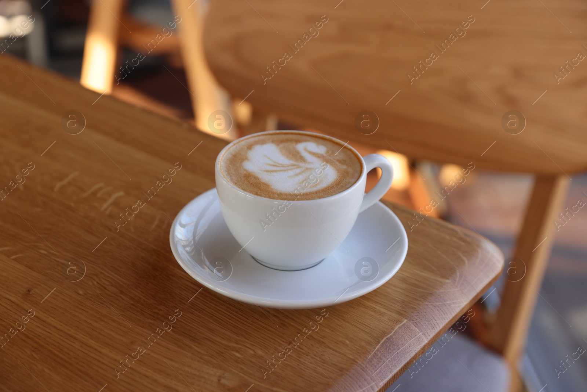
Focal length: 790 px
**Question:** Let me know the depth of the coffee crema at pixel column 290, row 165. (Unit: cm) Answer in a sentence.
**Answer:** The estimated depth of the coffee crema at pixel column 290, row 165 from the camera is 50 cm.

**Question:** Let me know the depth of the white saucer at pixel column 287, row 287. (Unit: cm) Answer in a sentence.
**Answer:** The estimated depth of the white saucer at pixel column 287, row 287 from the camera is 49 cm.

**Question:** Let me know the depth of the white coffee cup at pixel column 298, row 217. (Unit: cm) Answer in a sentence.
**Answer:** The estimated depth of the white coffee cup at pixel column 298, row 217 from the camera is 48 cm.

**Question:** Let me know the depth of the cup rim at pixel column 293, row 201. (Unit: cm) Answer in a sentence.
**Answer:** The estimated depth of the cup rim at pixel column 293, row 201 from the camera is 47 cm.

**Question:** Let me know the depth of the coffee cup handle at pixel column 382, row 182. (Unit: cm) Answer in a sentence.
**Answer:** The estimated depth of the coffee cup handle at pixel column 382, row 182 from the camera is 52 cm.

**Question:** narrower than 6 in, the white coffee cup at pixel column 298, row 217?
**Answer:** yes

